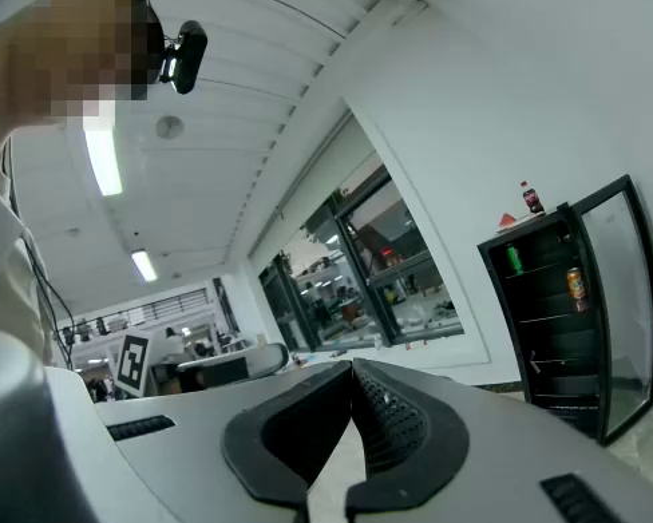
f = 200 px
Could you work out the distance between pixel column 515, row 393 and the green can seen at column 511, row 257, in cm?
96.1 centimetres
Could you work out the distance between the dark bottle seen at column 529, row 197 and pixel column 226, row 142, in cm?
245.3 centimetres
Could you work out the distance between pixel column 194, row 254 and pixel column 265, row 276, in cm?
139.1 centimetres
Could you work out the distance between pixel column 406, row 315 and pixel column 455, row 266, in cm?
89.7 centimetres
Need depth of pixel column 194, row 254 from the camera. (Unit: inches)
137.2 inches
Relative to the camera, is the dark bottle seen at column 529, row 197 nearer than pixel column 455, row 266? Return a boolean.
true
